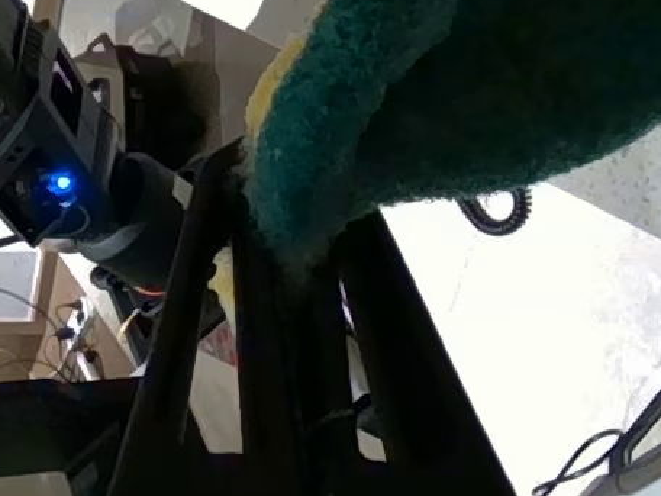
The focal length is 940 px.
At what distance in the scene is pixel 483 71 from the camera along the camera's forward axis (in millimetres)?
113

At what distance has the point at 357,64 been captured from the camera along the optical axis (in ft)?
0.34

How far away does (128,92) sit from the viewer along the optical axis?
2.27 meters

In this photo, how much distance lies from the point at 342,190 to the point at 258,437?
0.03 metres

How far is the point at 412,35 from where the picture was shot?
10.6 cm

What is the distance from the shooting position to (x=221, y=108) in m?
2.30

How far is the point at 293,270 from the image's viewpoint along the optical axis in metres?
0.11

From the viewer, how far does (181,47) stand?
8.354 ft

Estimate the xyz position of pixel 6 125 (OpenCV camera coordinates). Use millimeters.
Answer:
(-191, -72, 525)

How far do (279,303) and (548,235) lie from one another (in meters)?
1.48

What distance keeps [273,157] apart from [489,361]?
1550 mm

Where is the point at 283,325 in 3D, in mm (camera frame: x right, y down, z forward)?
(-5, 8, 101)

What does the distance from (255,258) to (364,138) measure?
0.02 meters

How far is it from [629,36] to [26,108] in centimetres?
46.2

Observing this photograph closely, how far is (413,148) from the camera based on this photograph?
4.42 inches

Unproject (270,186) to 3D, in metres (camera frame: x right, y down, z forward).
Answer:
(-0.007, -0.007, 0.106)

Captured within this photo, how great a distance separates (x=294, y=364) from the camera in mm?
97

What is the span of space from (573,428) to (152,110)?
133.5cm
